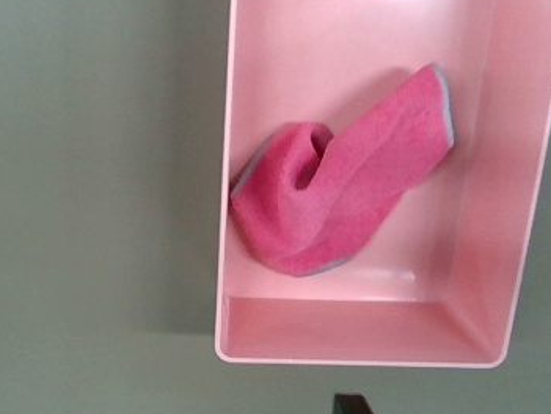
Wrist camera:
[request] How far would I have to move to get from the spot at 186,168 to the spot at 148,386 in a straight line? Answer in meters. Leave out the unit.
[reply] 0.231
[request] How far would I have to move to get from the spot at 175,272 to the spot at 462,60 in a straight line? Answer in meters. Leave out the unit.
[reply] 0.324
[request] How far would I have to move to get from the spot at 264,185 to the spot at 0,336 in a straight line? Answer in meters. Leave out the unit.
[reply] 0.302
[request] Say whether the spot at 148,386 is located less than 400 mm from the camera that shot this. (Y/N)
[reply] N
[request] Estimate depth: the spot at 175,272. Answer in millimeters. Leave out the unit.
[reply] 580
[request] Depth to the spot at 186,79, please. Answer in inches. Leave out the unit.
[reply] 20.8
